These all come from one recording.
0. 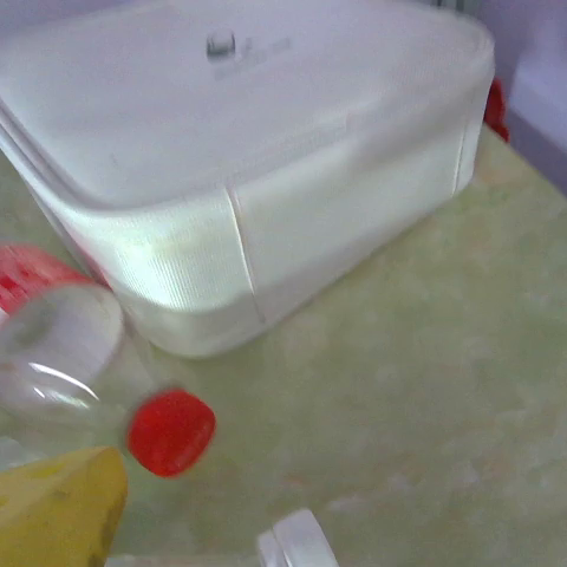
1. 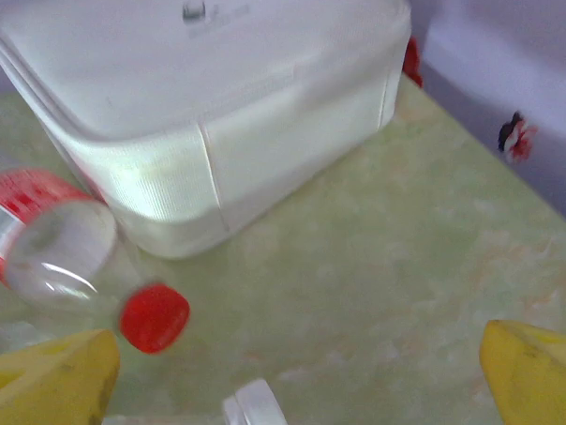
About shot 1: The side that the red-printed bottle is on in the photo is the left.
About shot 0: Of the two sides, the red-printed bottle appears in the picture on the left.
